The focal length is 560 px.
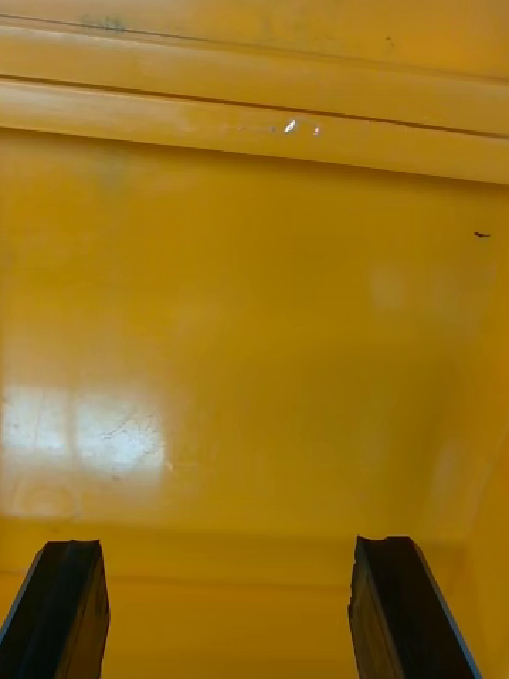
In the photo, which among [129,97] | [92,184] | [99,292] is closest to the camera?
[129,97]

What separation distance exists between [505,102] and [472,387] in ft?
0.553

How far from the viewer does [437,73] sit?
9.21 inches

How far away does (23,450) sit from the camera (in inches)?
12.22

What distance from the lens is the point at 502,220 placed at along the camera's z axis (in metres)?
0.266

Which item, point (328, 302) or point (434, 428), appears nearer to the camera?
point (328, 302)

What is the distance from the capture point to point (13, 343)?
28.0 cm

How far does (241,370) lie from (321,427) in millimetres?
57

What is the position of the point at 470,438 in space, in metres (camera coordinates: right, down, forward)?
(0.121, 0.055, 0.323)

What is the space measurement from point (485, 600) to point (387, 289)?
19.6 centimetres

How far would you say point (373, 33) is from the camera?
0.225 meters

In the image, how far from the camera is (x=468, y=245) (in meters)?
0.271

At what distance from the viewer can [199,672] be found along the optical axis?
1.063ft

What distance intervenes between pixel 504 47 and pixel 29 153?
0.694 feet

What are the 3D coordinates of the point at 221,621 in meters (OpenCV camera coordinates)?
(-0.020, 0.169, 0.347)

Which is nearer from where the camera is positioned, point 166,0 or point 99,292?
point 166,0

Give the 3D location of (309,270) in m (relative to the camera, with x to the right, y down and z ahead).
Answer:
(0.027, -0.034, 0.271)

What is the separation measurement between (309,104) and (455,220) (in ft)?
0.390

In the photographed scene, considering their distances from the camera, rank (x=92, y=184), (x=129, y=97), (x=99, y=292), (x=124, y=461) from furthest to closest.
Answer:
(x=124, y=461)
(x=99, y=292)
(x=92, y=184)
(x=129, y=97)

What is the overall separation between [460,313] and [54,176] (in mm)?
209

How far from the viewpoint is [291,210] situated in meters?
0.257

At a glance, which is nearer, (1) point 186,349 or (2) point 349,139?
(2) point 349,139

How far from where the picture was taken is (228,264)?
10.53 inches
